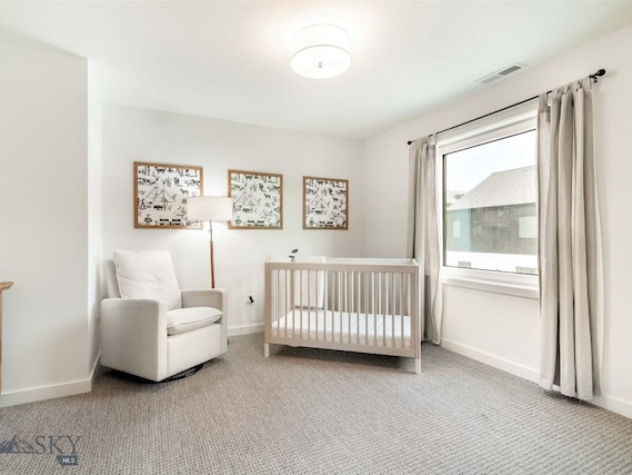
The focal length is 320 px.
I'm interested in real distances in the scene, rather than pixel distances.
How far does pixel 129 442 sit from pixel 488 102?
3.54 metres

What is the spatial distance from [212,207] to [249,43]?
1.45 metres

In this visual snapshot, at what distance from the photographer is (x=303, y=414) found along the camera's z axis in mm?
1952

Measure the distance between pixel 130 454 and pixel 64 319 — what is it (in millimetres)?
1109

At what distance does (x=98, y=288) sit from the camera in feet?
8.58

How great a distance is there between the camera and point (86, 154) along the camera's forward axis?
2.15 meters

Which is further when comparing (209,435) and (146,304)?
(146,304)

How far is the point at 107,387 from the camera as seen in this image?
7.33ft

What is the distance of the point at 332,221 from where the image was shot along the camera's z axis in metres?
4.15

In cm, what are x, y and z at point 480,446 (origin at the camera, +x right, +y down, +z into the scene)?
(85, 109, 169)

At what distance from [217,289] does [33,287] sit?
131cm

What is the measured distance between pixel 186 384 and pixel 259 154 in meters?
2.49

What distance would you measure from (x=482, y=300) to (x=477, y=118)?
1621mm

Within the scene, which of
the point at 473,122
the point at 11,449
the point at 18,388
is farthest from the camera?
the point at 473,122

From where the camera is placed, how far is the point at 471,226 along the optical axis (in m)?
3.07

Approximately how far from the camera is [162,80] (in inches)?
99.1

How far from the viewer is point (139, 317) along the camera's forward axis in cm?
228

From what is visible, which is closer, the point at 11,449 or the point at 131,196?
the point at 11,449

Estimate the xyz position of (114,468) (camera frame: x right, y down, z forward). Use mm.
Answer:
(-942, 1081, 1439)

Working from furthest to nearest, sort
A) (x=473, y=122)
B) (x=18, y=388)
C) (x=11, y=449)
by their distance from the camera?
(x=473, y=122), (x=18, y=388), (x=11, y=449)

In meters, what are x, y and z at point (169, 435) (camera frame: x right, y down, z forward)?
(-0.81, 1.08, 1.70)

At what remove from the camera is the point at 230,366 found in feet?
8.73

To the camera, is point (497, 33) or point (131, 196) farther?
point (131, 196)
